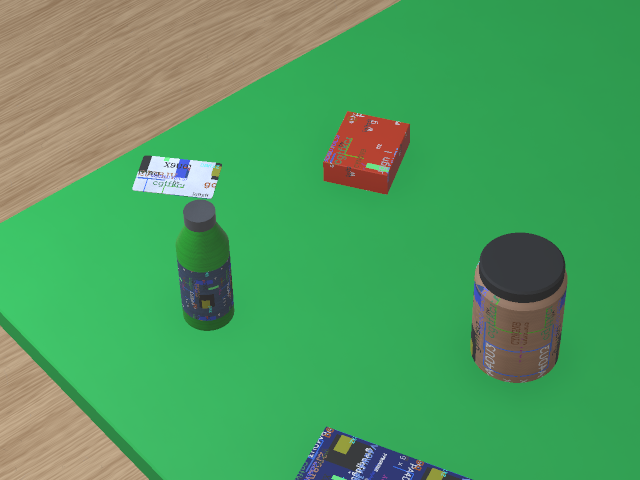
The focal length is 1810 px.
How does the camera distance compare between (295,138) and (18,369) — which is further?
(18,369)

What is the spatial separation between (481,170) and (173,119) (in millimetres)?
1289

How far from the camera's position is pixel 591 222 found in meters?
1.853

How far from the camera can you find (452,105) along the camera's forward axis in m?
1.981

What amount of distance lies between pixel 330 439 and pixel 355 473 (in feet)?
0.146

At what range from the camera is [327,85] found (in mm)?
2008

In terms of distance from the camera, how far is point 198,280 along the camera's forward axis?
5.605 ft

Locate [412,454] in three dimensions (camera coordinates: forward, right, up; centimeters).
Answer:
(165.1, 8.4, -19.5)

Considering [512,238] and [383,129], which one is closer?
[512,238]

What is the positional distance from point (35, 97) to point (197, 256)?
1.549m

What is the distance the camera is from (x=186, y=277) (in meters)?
1.713

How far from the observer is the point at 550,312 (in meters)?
1.640

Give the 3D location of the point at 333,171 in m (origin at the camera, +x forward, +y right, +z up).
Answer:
(1.886, 0.014, 0.071)

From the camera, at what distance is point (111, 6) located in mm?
3338

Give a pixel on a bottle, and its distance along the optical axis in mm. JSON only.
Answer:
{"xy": [204, 268], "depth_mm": 1696}

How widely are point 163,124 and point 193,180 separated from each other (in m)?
1.220

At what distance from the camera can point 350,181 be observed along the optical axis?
1889mm

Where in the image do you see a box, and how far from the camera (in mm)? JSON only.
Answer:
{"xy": [366, 152], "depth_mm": 1889}

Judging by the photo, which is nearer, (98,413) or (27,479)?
(98,413)
